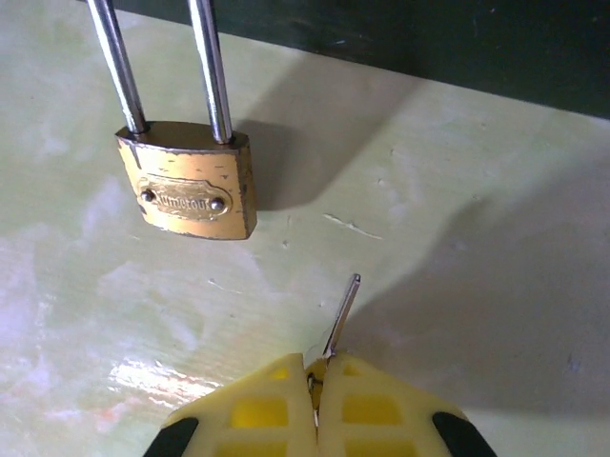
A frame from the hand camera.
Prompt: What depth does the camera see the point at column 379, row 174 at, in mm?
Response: About 99 mm from the camera.

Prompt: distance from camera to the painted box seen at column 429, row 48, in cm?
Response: Estimated at 9.4 cm.

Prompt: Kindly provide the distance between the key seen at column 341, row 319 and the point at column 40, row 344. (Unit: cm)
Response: ~8.7 cm

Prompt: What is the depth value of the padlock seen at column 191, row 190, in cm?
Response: Approximately 8.4 cm.

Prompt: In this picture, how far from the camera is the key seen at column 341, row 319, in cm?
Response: Estimated at 9.7 cm.

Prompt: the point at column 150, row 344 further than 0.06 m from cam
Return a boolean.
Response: True

